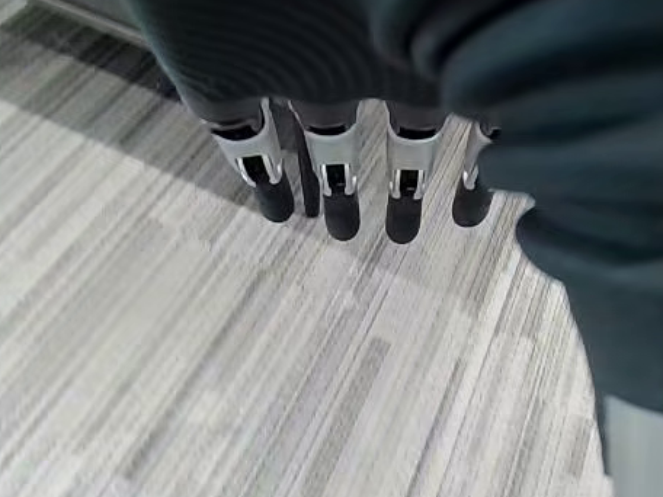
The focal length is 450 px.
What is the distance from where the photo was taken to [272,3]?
6.7cm

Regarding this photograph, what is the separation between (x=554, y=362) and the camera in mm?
608

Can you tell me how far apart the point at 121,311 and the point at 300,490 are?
34.7 centimetres

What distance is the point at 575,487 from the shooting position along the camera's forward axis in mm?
513

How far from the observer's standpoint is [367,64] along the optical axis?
0.074m

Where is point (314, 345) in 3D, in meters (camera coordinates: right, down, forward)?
(-0.023, 0.137, 0.625)

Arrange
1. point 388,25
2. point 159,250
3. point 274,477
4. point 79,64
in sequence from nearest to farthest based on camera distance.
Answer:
point 388,25, point 274,477, point 159,250, point 79,64

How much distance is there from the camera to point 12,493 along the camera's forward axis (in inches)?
20.82

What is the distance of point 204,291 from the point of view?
674 mm

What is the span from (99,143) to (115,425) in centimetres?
48.7

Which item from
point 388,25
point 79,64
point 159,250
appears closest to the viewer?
point 388,25

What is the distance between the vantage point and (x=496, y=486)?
20.31 inches

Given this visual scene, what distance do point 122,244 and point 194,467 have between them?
34.9 cm

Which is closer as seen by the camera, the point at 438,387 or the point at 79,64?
the point at 438,387

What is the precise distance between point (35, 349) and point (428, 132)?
0.666 meters

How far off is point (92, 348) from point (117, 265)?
128 mm

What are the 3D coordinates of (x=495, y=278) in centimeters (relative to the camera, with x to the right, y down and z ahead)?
(25.8, 4.7, 69.1)

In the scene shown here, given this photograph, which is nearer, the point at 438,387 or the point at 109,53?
the point at 438,387

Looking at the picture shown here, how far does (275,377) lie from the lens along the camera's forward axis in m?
0.602

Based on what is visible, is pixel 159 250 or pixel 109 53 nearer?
pixel 159 250

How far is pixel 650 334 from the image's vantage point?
61 mm

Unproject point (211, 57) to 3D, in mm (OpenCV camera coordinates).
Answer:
(-19, -30, 80)

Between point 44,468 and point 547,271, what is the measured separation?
65.2 centimetres
